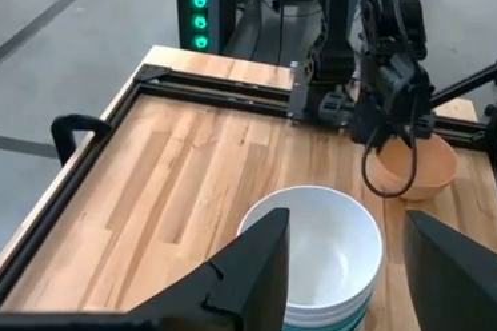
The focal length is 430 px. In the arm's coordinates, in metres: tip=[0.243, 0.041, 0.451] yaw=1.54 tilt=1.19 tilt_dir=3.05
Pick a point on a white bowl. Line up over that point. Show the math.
White bowl: pixel (333, 239)
Where the gripper would land: below the image
Gap right in the image ≈ 0.055 m
Gap up in the image ≈ 0.245 m
Image right, in the arm's axes = (cos(yaw), sin(yaw)) = (cos(1.54), sin(1.54)) = (0.031, 1.000)
Image up, in the arm's axes = (-sin(yaw), cos(yaw)) = (-1.000, 0.031)
Move = gap right × image right + gap up × image up = 0.055 × (0.031, 1.000) + 0.245 × (-1.000, 0.031) = (-0.243, 0.063) m
New position = tip + move = (0.243, 0.041) + (-0.243, 0.063) = (0.000, 0.104) m
Length of the move = √((-0.243)² + 0.063²) = 0.251 m
Lined up before moving (within 0.02 m)? 0.251 ≥ 0.02, so no
